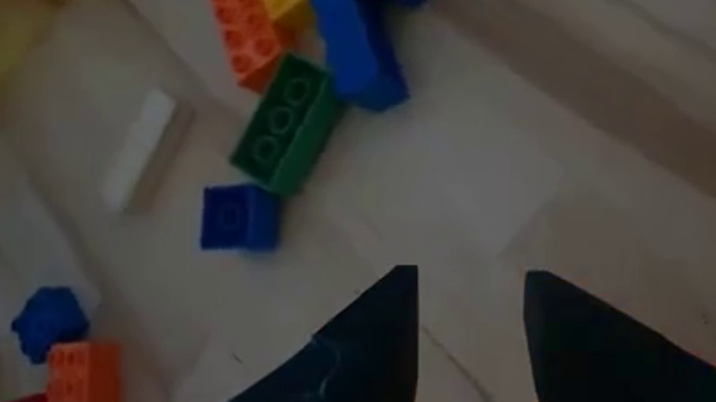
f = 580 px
Which way does the wooden block at pixel x=155, y=134 slide in the picture if it's pulled away from the green brick at pixel x=301, y=107, right or left? Answer in JSON.
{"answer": "left"}
A person faces the camera. To push the green brick at pixel x=301, y=107 toward the wooden block at pixel x=155, y=134, which way should they slide it, their left or right? Answer in JSON.
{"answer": "right"}
If this photo were flipped left-to-right, on which side would the blue brick at pixel x=242, y=207 appear, left or right? Answer in JSON.
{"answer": "right"}
